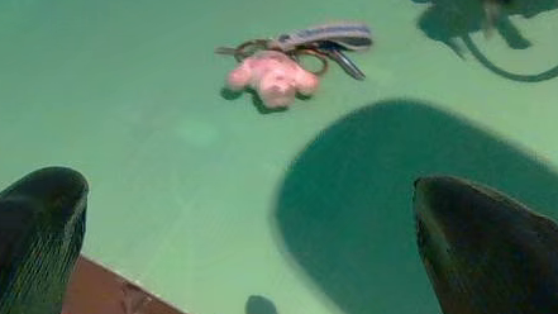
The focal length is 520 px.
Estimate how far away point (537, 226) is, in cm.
7.4
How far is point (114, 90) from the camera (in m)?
0.32
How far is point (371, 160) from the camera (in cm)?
28.3
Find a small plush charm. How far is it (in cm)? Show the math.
Location: (272, 74)
Edges: (240, 63), (308, 95)
Span in pixels = √((308 − 240)² + (95 − 63)²) = 75 px
Actual span ≈ 4.5 cm
Depth = focal length × actual span ÷ span in pixels = 520 × 4.5 ÷ 75 = 31.2 cm
